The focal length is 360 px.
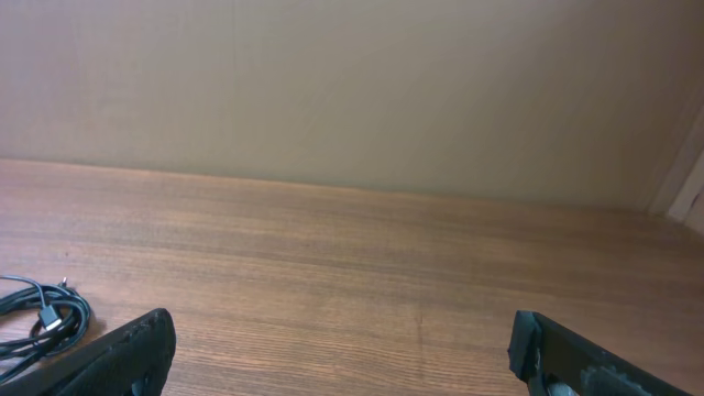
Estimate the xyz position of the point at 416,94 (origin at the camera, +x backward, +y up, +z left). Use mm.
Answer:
(-578, 167, -110)

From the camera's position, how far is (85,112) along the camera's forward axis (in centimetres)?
62.2

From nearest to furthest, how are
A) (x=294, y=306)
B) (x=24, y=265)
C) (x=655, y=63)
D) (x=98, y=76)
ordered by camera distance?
(x=294, y=306)
(x=24, y=265)
(x=655, y=63)
(x=98, y=76)

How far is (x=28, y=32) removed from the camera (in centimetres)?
56.9

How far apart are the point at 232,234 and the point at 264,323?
170 mm

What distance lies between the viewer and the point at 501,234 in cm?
51.9

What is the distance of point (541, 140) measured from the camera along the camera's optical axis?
59.7 centimetres

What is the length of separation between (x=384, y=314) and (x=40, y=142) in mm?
704

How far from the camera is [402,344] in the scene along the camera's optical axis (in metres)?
0.325

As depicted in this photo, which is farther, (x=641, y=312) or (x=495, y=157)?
(x=495, y=157)

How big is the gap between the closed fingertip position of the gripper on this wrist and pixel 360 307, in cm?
28.2

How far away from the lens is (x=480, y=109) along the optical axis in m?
0.582

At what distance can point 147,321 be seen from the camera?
0.082 metres

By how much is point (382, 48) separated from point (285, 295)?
0.395 m

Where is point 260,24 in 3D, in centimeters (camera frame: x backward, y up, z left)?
(-54.7, 26.6, 13.6)

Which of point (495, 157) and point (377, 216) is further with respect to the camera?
point (495, 157)

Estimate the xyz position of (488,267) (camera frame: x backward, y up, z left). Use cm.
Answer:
(-44.2, -8.8, -17.5)

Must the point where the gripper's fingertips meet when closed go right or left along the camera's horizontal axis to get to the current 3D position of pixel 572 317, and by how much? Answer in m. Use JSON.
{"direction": "right", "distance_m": 0.235}

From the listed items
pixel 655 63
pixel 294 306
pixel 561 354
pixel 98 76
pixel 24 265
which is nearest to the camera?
pixel 561 354

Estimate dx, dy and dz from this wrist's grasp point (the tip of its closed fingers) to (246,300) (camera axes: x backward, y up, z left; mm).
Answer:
(-269, -71, 103)

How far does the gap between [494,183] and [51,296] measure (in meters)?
0.629

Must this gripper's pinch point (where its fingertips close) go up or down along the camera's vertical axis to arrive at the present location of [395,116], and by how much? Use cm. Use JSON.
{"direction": "up", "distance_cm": 17.0}

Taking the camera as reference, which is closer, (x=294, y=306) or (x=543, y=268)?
(x=294, y=306)

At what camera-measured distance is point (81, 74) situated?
593mm

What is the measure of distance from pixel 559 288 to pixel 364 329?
24.2 centimetres

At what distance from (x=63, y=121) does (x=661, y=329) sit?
0.914m

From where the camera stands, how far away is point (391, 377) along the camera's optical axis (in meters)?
0.293
